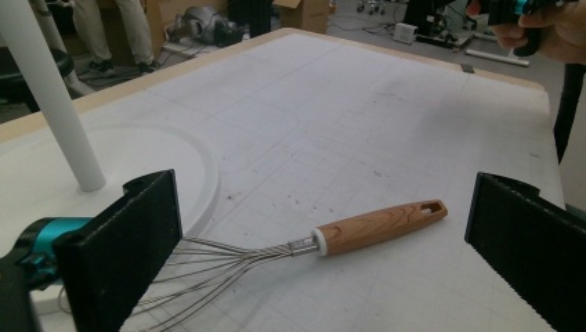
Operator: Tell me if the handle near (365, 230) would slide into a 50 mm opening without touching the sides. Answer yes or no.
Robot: Yes.
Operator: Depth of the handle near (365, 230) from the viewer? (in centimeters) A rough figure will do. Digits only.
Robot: 22
